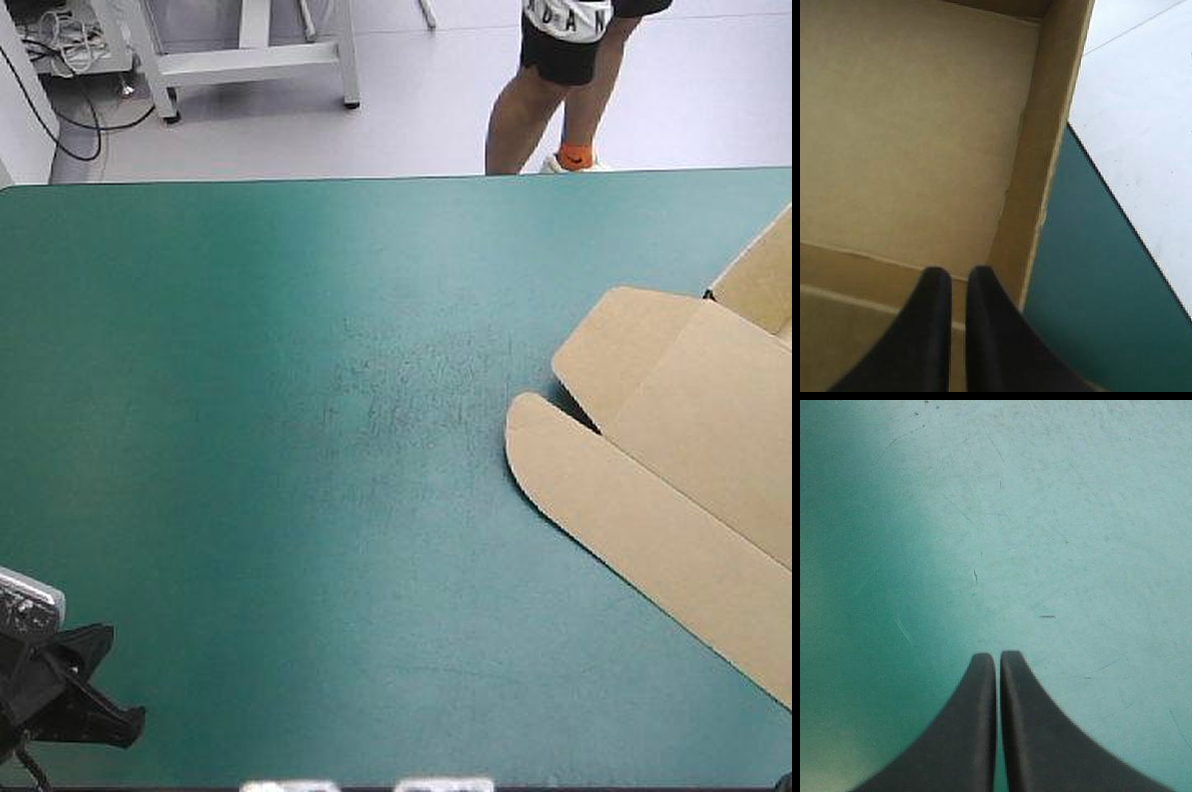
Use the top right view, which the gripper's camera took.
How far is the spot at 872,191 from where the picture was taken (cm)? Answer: The spot at 872,191 sits about 30.0 cm away.
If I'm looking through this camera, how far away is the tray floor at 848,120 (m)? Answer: It's about 0.299 m away.
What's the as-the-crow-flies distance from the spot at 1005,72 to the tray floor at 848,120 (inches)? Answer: approx 3.9 in
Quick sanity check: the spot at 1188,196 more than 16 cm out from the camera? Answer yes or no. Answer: yes
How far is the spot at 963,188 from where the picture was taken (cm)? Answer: The camera is 30.6 cm from the spot at 963,188.
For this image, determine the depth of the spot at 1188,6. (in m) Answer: Roughly 0.396 m.
